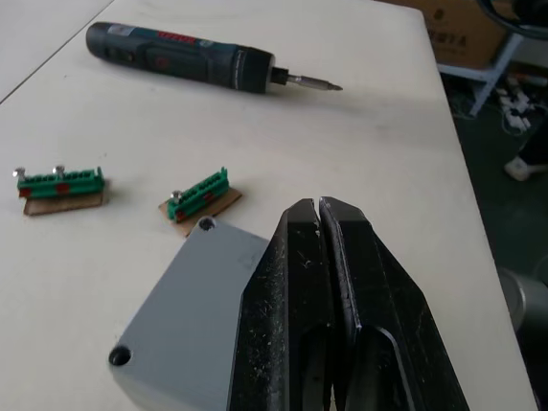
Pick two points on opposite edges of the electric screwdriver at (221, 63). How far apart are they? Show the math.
True size ~ 23.5 cm
Endpoints: (86, 38), (338, 86)
Size in the image = sqrt((338 - 86)**2 + (86 - 38)**2) = 257 px
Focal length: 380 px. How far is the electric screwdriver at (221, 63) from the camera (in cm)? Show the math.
Depth = focal length * true size / size in the image = 380 * 23.5 / 257 = 34.7 cm
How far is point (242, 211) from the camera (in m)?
0.26
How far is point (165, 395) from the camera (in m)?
0.13
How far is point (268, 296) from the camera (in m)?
0.06
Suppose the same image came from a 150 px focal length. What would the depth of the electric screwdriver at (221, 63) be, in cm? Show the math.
Depth = focal length * true size / size in the image = 150 * 23.5 / 257 = 13.7 cm
